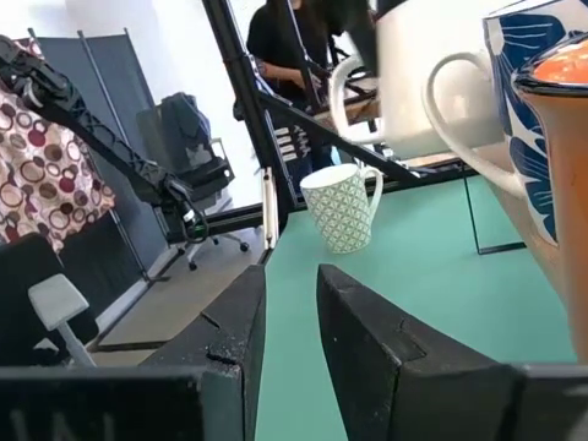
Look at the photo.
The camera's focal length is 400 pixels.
### Tell me the distance from the viewpoint to pixel (249, 360). (Unit: cm)
About 6.9 cm

### Estimate, in the real 3D scene, the distance from pixel (455, 126) to pixel (132, 33). (Unit: cm)
About 273.4 cm

### Checking: how far is pixel (374, 347) from pixel (233, 294)? (Unit: cm)
About 3.2 cm

### Seen from the camera, which is farther off, pixel (535, 47) or pixel (233, 294)?
Pixel (535, 47)

### How far is pixel (132, 33) beyond pixel (455, 126) as seen from the camera? (Unit: cm)
About 222.9 cm

### Range to pixel (135, 114)? (Unit: cm)
About 237.5 cm

### Tell me if pixel (374, 347) is beyond 4 cm from the camera. Reply YES or NO.
YES

